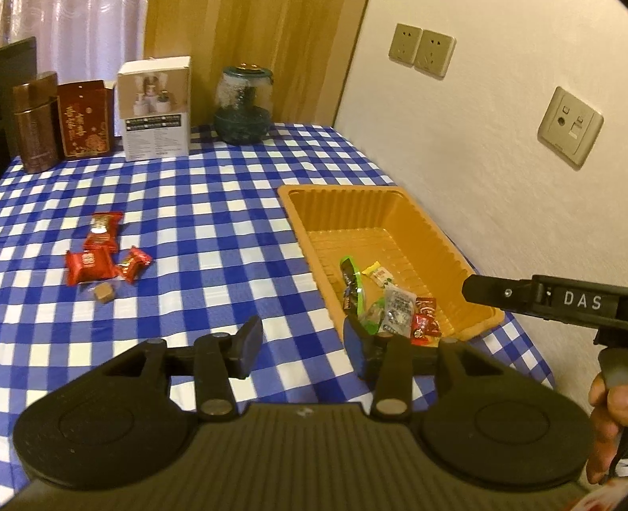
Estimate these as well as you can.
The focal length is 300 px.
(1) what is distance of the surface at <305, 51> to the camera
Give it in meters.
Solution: 0.592 m
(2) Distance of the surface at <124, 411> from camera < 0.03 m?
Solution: nope
